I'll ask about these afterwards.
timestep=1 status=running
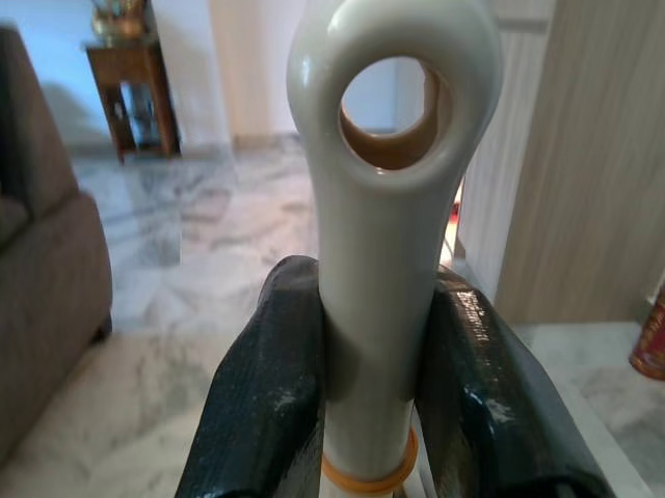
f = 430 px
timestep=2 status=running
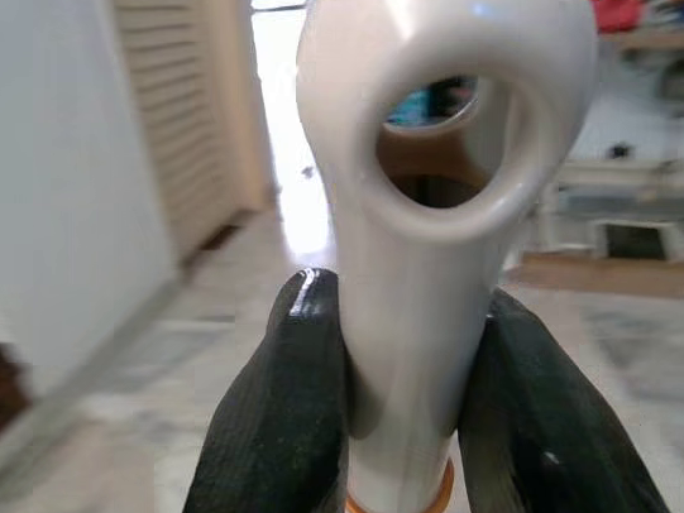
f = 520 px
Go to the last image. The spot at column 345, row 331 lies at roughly 7.3 cm from the camera.
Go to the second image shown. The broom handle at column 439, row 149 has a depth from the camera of 6.6 cm.
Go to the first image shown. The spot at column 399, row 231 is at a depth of 6.2 cm.
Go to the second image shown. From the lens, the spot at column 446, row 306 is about 6.4 cm away.
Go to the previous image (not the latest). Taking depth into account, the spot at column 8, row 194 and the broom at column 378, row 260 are 106.4 cm apart.
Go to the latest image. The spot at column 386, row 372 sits 7.2 cm from the camera.
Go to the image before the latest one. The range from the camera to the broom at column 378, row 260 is 6.4 cm.
